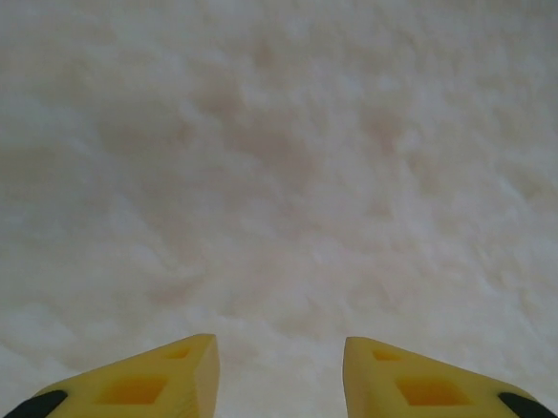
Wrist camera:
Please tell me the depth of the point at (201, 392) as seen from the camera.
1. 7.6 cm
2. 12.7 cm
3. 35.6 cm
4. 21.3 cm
1. 7.6 cm

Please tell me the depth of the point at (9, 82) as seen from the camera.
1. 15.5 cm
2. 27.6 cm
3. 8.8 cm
2. 27.6 cm

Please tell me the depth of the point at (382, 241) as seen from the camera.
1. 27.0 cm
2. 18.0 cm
1. 27.0 cm

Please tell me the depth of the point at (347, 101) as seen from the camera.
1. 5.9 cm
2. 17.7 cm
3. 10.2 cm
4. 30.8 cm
4. 30.8 cm

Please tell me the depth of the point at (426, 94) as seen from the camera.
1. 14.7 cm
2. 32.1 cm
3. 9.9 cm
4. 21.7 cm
2. 32.1 cm

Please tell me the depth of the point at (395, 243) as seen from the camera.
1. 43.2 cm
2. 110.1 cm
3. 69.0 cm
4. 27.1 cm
4. 27.1 cm

